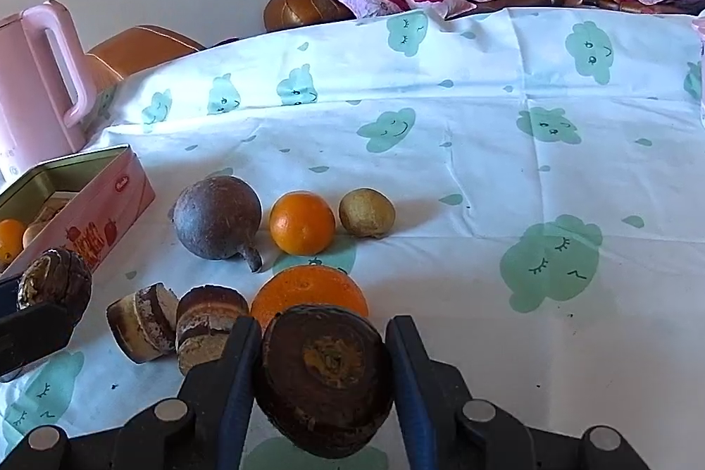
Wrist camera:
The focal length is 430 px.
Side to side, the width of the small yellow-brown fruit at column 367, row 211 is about 2.9 cm.
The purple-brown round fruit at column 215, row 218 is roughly 4.7 cm across.
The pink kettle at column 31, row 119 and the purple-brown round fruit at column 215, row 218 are 41.3 cm apart.
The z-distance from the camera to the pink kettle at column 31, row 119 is 45.5 cm.
